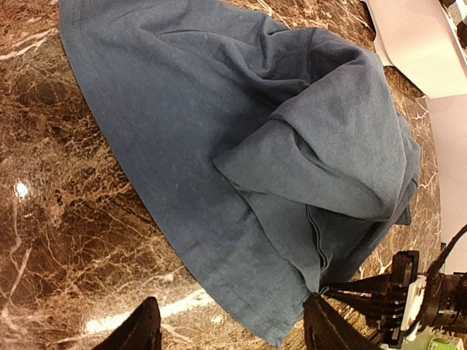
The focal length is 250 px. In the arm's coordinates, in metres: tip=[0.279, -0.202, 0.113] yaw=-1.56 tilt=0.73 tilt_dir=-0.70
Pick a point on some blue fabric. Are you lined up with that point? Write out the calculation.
Blue fabric: pixel (255, 133)
Where the gripper would land if lowered vertically: (165, 261)
Offset right in the picture ≈ 0.059 m
Offset up in the picture ≈ 0.095 m
Picture right, in the arm's axes = (cos(yaw), sin(yaw)) = (cos(-1.56), sin(-1.56)) = (0.011, -1.000)
Picture up, in the arm's axes = (-sin(yaw), cos(yaw)) = (1.000, 0.011)
Move = offset right × picture right + offset up × picture up = 0.059 × (0.011, -1.000) + 0.095 × (1.000, 0.011) = (0.096, -0.058) m
New position = tip + move = (0.279, -0.202) + (0.096, -0.058) = (0.375, -0.260) m
Distance to move = √(0.096² + (-0.058)²) = 0.112 m
Lined up (within 0.02 m)? 0.112 ≥ 0.02, so no
